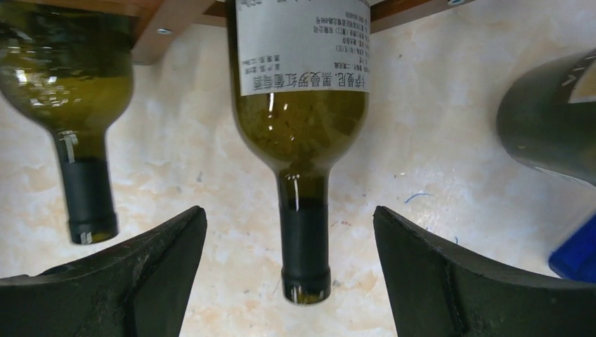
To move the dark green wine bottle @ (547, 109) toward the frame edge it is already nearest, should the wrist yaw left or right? Left
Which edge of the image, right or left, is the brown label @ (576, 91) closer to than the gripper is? Right
